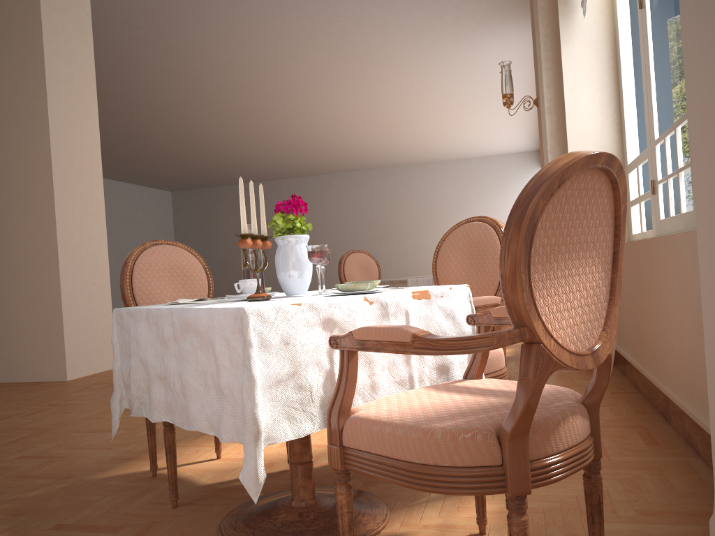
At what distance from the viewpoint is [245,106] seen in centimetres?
1157

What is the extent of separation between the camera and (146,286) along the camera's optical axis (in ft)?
8.01

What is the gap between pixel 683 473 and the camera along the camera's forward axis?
6.69 feet

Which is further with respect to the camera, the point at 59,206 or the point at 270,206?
the point at 270,206

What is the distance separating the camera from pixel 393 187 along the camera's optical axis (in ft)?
63.5

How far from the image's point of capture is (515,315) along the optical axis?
1090 millimetres

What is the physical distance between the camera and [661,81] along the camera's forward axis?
3.03 meters

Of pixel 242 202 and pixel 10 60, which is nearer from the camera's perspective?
pixel 242 202

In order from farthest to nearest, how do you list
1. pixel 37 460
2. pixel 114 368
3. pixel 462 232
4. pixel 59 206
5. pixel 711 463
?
pixel 59 206
pixel 37 460
pixel 462 232
pixel 711 463
pixel 114 368

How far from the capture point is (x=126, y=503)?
6.97ft

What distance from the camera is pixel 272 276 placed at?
2045 centimetres

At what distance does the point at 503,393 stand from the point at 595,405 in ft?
0.68

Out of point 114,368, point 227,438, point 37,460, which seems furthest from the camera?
point 37,460

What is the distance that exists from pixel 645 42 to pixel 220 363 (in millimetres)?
2984

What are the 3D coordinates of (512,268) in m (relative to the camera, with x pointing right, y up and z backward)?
(0.27, 0.01, -1.07)

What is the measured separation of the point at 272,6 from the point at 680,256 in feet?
21.1

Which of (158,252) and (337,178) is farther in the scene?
(337,178)

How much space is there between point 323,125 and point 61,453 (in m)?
11.4

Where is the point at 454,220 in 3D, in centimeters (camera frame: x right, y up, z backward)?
(297, 169, -1890)

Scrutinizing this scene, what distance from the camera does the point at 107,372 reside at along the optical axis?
5609 millimetres

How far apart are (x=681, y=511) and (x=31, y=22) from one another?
5.81 m

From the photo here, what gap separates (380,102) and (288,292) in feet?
35.3

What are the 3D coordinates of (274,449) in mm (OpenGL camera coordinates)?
(-358, -751, -2679)
